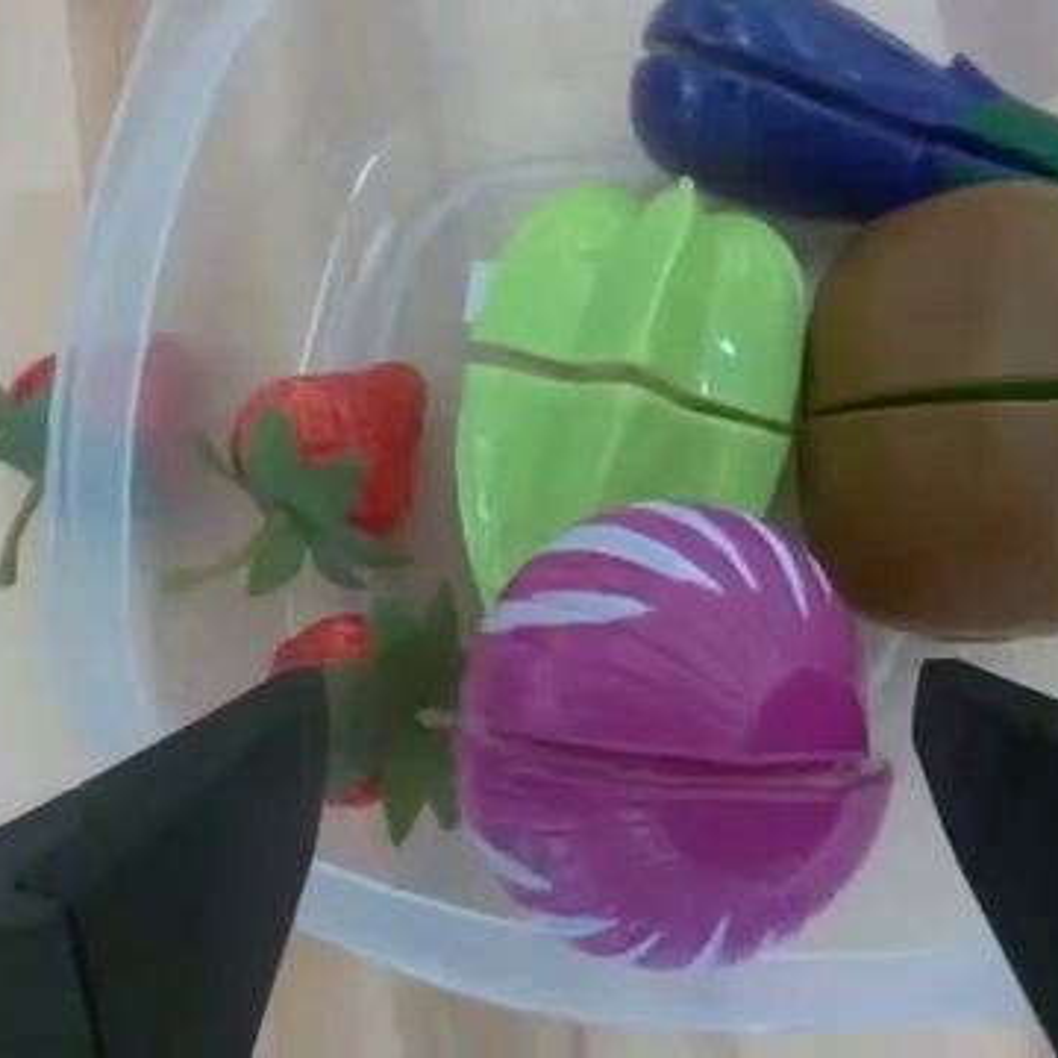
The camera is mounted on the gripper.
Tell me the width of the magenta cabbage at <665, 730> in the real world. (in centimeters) I'd put it at 4.6 centimeters.
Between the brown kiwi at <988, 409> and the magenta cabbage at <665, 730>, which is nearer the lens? Going with the magenta cabbage.
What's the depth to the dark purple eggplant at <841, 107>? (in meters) The camera is 0.146 meters from the dark purple eggplant at <841, 107>.
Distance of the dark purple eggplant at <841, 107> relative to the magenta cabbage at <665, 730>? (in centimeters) I get 10.3 centimeters.
